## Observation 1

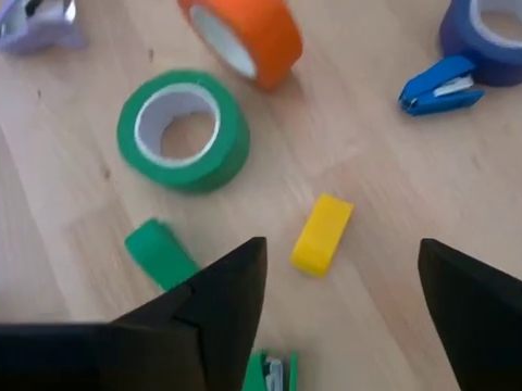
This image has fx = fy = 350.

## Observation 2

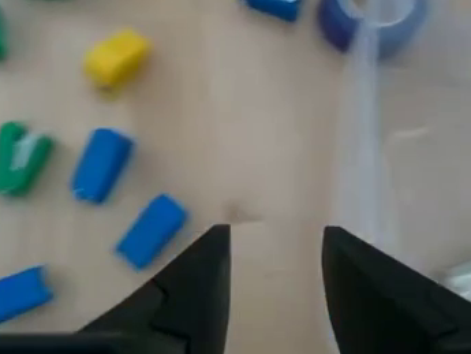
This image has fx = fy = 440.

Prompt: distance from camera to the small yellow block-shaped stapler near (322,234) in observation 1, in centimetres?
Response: 16.3 cm.

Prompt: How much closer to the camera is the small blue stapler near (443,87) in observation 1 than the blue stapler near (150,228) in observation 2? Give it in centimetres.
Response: 4.0 cm.

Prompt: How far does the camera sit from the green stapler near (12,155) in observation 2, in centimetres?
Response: 23.0 cm.

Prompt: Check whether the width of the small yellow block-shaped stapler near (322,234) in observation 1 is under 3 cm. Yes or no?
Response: Yes.

